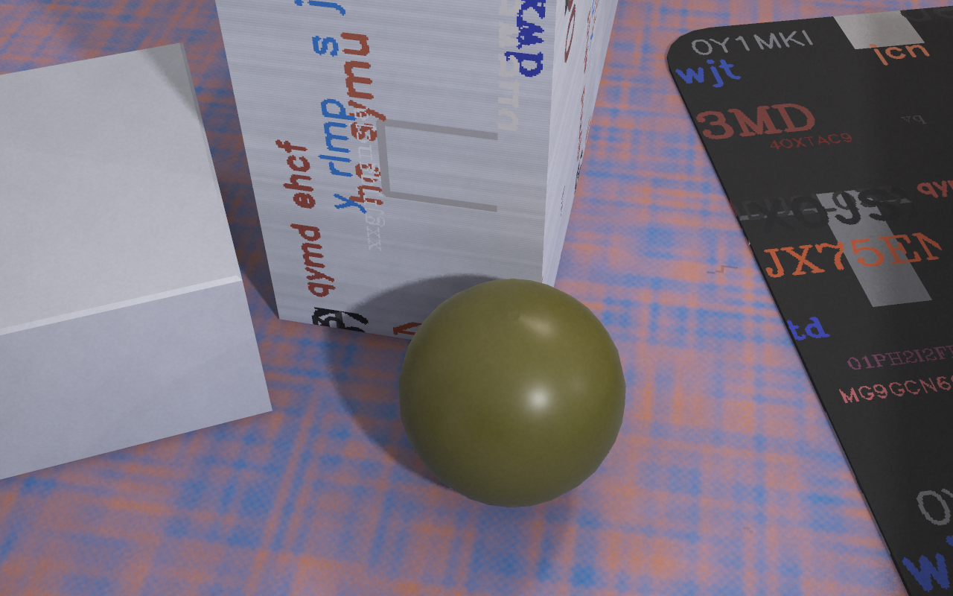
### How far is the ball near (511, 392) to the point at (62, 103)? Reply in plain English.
I'd say 124mm.

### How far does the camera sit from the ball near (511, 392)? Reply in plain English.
The ball near (511, 392) sits about 187mm away.

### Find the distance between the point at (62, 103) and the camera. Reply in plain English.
Roughly 239mm from the viewpoint.

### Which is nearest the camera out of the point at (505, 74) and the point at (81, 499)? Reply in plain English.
Closer: the point at (505, 74)

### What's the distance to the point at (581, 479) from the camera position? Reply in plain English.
The depth is 200mm.

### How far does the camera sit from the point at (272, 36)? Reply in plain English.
I'd estimate 193mm.

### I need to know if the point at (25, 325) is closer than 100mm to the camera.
nope

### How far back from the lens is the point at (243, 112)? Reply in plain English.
207mm, roughly.

